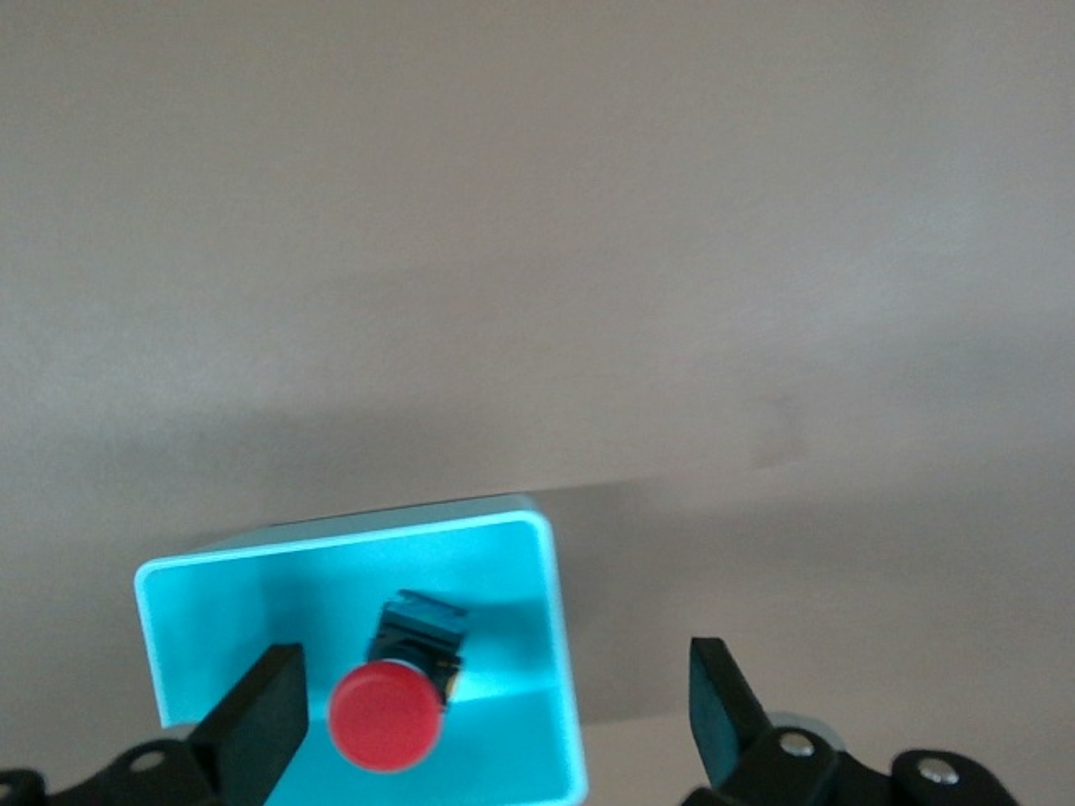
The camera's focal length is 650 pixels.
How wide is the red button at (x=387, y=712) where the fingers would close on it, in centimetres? around 4 cm
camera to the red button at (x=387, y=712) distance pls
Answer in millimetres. around 212 mm
